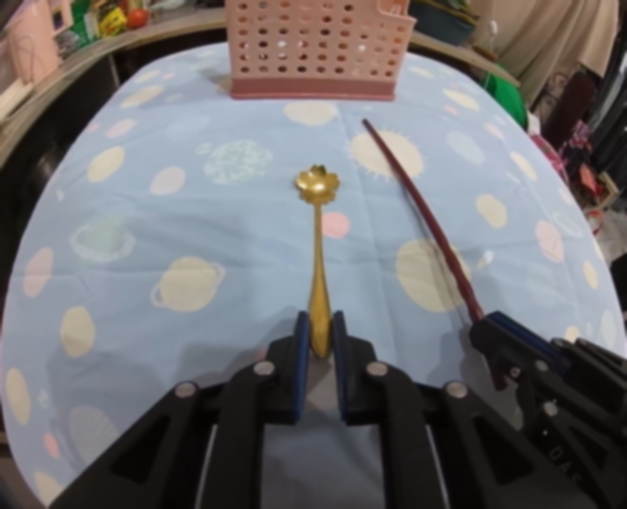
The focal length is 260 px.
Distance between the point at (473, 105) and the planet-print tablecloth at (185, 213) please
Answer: 401 mm
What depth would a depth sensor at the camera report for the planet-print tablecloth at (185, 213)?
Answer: 153 mm
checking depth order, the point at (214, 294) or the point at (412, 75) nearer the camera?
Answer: the point at (214, 294)
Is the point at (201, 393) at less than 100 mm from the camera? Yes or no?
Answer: yes
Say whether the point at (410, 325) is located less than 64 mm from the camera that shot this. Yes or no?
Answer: no
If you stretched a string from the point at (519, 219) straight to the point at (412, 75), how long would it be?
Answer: 277 mm
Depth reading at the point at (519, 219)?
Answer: 177 mm
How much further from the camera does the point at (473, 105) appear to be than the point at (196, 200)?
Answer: 128 mm
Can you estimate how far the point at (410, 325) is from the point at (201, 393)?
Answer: 108 mm
